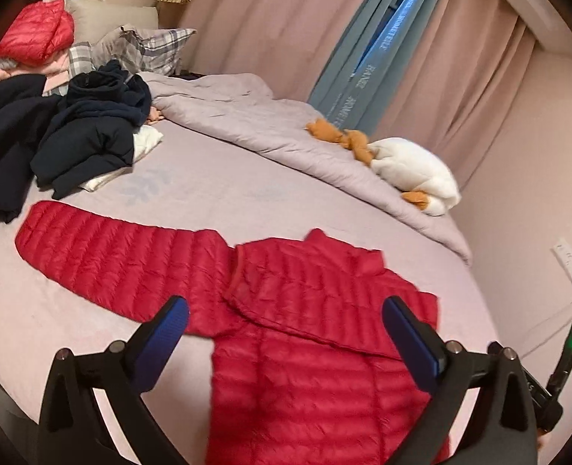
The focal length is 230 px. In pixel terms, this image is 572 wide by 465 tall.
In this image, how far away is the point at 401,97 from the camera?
3.533 ft

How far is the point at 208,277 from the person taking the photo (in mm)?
271

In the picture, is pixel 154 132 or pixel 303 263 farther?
pixel 154 132

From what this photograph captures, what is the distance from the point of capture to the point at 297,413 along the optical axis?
20.7 cm

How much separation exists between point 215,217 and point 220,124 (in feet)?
1.316

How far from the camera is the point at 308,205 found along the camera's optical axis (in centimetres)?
59.9

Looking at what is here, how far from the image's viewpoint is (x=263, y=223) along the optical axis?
18.54 inches

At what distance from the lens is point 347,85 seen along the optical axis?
1119 mm

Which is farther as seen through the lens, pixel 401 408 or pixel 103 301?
pixel 401 408

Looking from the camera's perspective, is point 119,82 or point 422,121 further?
point 422,121

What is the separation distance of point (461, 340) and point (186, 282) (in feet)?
2.120

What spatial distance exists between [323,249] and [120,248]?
34.8cm

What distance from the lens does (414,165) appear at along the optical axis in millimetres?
788

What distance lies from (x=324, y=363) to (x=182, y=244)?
24.9 cm

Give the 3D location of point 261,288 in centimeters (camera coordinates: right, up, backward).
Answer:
(-3.3, -7.5, -30.0)

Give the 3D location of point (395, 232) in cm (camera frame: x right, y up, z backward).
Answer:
(36.1, 0.1, -70.5)

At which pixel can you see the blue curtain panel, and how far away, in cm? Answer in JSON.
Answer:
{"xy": [356, 71], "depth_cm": 106.4}

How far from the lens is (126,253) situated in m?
0.262
